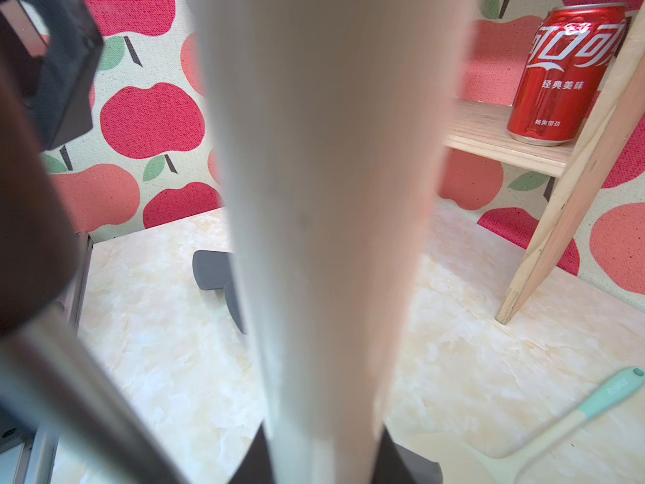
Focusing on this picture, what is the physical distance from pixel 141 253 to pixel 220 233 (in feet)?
0.482

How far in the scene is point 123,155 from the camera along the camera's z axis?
544 mm

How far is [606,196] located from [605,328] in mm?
183

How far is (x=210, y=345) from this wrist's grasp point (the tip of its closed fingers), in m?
0.318

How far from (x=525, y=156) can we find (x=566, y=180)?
46mm

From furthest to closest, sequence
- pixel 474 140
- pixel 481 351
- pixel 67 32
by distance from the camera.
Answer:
pixel 481 351, pixel 474 140, pixel 67 32

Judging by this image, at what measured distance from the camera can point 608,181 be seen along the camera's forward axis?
0.404m

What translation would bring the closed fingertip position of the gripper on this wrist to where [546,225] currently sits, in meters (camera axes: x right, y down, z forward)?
(0.239, -0.065, 0.196)

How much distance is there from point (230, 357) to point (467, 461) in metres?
0.276

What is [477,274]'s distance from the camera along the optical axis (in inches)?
18.23

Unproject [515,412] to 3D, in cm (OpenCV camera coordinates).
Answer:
(20.8, 17.0, 30.0)

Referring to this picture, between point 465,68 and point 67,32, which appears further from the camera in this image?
point 465,68

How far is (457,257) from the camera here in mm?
498

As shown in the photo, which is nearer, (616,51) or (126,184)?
(616,51)

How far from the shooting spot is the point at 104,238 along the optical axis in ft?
1.981

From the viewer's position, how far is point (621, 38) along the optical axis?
0.778 feet

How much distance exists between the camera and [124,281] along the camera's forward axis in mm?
457

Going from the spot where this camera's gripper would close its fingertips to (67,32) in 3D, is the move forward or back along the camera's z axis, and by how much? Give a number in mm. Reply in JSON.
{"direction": "back", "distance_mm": 22}

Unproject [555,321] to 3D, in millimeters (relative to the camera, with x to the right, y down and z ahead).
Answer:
(327, 104, 389)

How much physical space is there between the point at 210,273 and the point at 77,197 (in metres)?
0.374

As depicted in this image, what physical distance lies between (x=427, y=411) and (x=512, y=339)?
0.532 ft

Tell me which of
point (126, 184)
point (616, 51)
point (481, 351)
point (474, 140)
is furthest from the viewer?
point (126, 184)

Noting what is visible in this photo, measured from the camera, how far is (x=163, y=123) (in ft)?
1.797

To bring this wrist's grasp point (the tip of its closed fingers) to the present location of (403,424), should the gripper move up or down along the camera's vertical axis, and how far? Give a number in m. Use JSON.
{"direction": "down", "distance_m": 0.131}

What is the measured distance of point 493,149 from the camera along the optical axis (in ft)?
1.037

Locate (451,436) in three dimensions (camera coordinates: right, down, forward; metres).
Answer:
(0.131, 0.184, 0.284)

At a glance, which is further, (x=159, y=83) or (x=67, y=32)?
(x=159, y=83)
